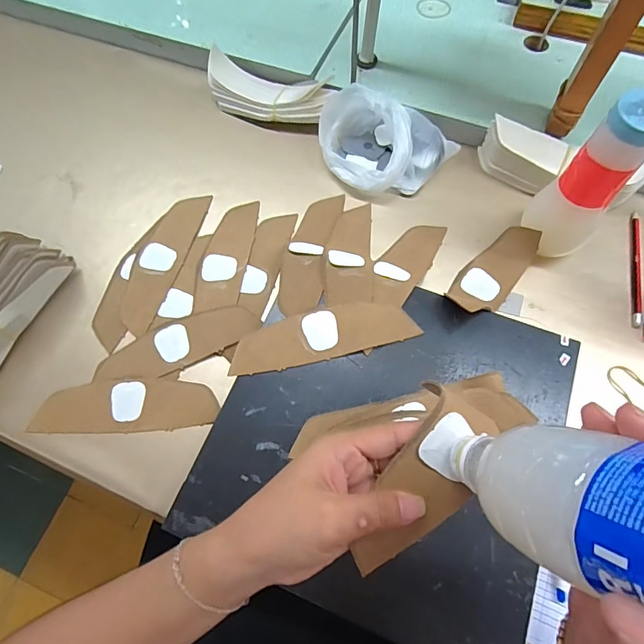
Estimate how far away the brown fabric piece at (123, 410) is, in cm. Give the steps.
Edges: (35, 413), (220, 407)
True size parallel to the image plane ≈ 18.8 cm
Apparent size = sqrt((220 - 35)^2 + (413 - 407)^2) = 185 px
Focal length ≈ 420 px
Depth = focal length * true size / apparent size = 420 * 18.8 / 185 = 42.7 cm
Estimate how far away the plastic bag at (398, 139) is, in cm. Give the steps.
Edges: (325, 101), (424, 184)
True size parallel to the image plane ≈ 15.5 cm
Apparent size = sqrt((424 - 325)^2 + (184 - 101)^2) = 129 px
Depth = focal length * true size / apparent size = 420 * 15.5 / 129 = 50.5 cm
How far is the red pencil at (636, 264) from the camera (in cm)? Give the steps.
Edges: (634, 213), (637, 328)
True size parallel to the image plane ≈ 12.7 cm
Apparent size = sqrt((637 - 634)^2 + (328 - 213)^2) = 115 px
Depth = focal length * true size / apparent size = 420 * 12.7 / 115 = 46.4 cm
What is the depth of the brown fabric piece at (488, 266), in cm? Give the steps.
Edges: (522, 227), (465, 310)
True size parallel to the image plane ≈ 11.0 cm
Apparent size = sqrt((522 - 465)^2 + (310 - 227)^2) = 101 px
Depth = focal length * true size / apparent size = 420 * 11.0 / 101 = 45.7 cm
